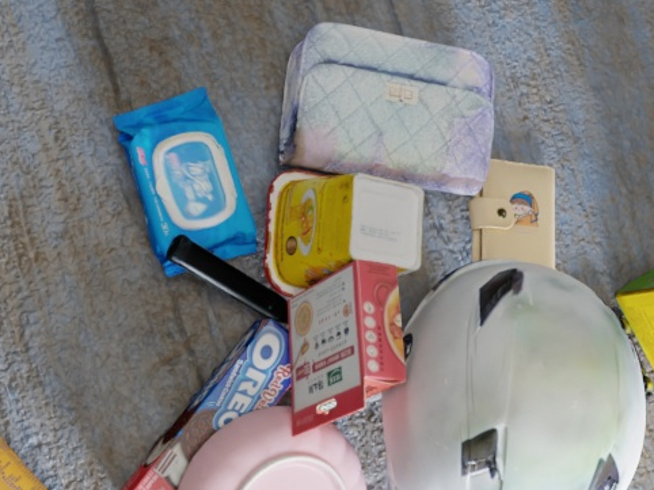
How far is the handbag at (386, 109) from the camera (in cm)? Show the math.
Edges: (283, 90), (493, 126)
Physical size ≈ 19.7 cm
Size in pixels = √((493 - 283)² + (126 - 90)²) = 213 px
Focal length ≈ 1250 px
Distance from the camera = focal length · physical size / size in pixels = 1250 · 19.7 / 213 = 115.6 cm
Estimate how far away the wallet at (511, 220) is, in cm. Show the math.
Edges: (511, 161), (511, 260)
Physical size ≈ 9.5 cm
Size in pixels = 260 - 161 = 99 px
Distance from the camera = focal length · physical size / size in pixels = 1250 · 9.5 / 99 = 119.9 cm
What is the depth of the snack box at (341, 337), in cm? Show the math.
Edges: (352, 261), (352, 414)
Physical size ≈ 12.9 cm
Size in pixels = 414 - 261 = 153 px
Distance from the camera = focal length · physical size / size in pixels = 1250 · 12.9 / 153 = 105.4 cm
